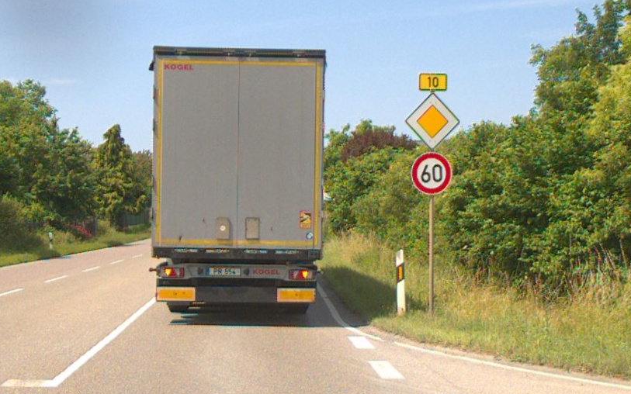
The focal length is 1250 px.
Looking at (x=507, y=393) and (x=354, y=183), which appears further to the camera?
(x=354, y=183)

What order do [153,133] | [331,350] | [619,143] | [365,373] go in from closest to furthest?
[365,373], [331,350], [153,133], [619,143]

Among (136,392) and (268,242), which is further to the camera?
(268,242)

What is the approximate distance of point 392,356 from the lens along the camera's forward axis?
1458 cm

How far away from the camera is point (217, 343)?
51.6ft

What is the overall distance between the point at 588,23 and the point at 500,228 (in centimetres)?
3483

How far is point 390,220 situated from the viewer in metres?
46.8

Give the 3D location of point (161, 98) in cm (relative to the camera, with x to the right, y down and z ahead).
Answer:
(-224, -136, 1817)

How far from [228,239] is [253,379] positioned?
5964 millimetres

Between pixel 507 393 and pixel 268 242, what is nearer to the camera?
pixel 507 393

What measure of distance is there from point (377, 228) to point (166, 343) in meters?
33.3

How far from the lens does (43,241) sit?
58257 millimetres

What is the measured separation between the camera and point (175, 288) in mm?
18103

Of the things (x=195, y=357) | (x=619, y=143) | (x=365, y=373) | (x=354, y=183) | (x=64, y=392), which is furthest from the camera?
(x=354, y=183)

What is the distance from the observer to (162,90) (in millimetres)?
17815

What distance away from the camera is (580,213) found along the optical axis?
23266 mm

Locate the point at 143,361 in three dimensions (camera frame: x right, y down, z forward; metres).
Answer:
(-1.90, 1.74, 13.76)

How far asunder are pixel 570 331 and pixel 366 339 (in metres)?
2.85

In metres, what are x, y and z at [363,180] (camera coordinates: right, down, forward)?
(2.12, -0.71, 55.97)

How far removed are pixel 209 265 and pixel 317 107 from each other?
16.0 feet

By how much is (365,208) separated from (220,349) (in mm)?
33785

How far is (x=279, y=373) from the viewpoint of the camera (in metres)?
12.8

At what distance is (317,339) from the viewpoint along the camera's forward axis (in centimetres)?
1655
